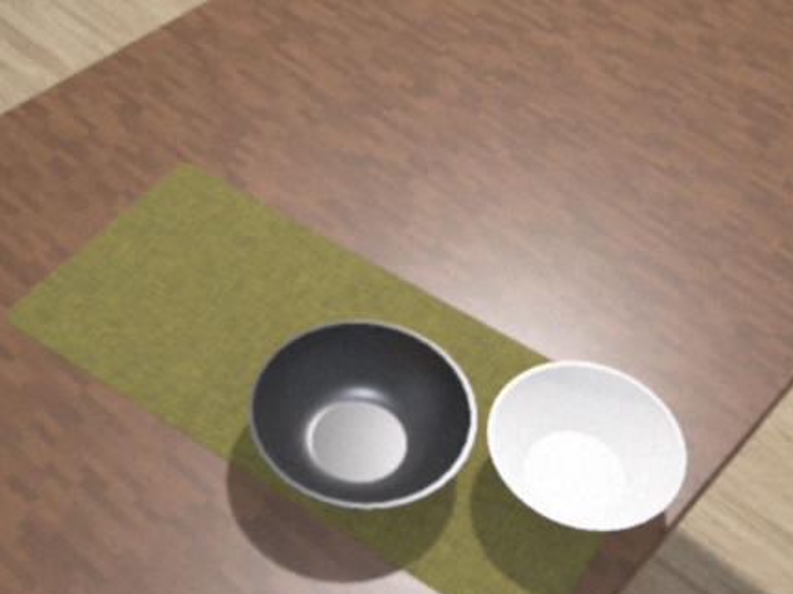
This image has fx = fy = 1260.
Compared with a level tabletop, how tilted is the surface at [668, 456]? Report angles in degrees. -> 57
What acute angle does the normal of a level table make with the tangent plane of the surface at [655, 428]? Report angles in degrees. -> 34
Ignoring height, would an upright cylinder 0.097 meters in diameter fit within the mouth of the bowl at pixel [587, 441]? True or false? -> true
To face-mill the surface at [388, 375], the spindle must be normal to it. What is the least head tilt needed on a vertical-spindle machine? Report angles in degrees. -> 43
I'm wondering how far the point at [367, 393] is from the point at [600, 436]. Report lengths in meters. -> 0.185
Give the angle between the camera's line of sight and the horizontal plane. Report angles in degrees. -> 49
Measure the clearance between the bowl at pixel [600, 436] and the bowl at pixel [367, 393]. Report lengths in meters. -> 0.010
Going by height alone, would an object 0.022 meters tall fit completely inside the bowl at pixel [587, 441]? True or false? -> true
